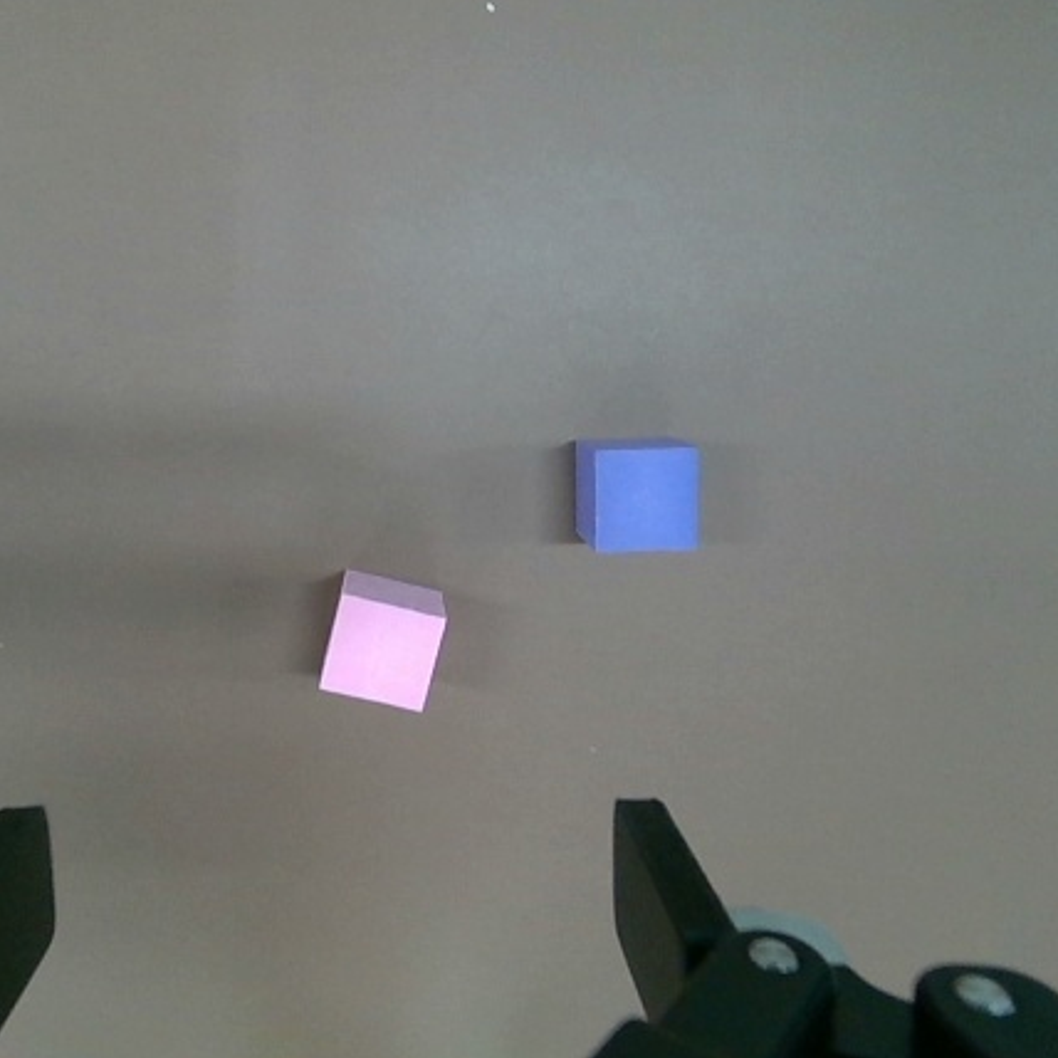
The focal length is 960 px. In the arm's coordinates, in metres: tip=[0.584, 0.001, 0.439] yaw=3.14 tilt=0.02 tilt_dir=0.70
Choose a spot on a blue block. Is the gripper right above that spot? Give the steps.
Blue block: pixel (634, 480)
Where the gripper would land: (383, 475)
Error right in the image ≈ 0.143 m
Error up in the image ≈ 0.002 m
Image right, in the arm's axes = (cos(yaw), sin(yaw)) = (cos(3.14), sin(3.14)) = (-1.000, 0.002)
Image up, in the arm's axes = (-sin(yaw), cos(yaw)) = (-0.002, -1.000)
Move = error right × image right + error up × image up = 0.143 × (-1.000, 0.002) + 0.002 × (-0.002, -1.000) = (-0.143, -0.002) m
Goal = tip + move = (0.584, 0.001) + (-0.143, -0.002) = (0.441, -0.001) m
Distance to move = √((-0.143)² + (-0.002)²) = 0.143 m
Lined up (within 0.02 m)? 0.143 ≥ 0.02, so no
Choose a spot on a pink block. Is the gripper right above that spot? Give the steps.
Pink block: pixel (386, 629)
Where the gripper would land: (383, 475)
Error right in the image ≈ 0.001 m
Error up in the image ≈ -0.084 m
Image right, in the arm's axes = (cos(yaw), sin(yaw)) = (cos(3.14), sin(3.14)) = (-1.000, 0.002)
Image up, in the arm's axes = (-sin(yaw), cos(yaw)) = (-0.002, -1.000)
Move = error right × image right + error up × image up = 0.001 × (-1.000, 0.002) + (-0.084) × (-0.002, -1.000) = (-0.001, 0.084) m
Goal = tip + move = (0.584, 0.001) + (-0.001, 0.084) = (0.583, 0.085) m
Distance to move = √((-0.001)² + 0.084²) = 0.084 m
Lined up (within 0.02 m)? 0.084 ≥ 0.02, so no
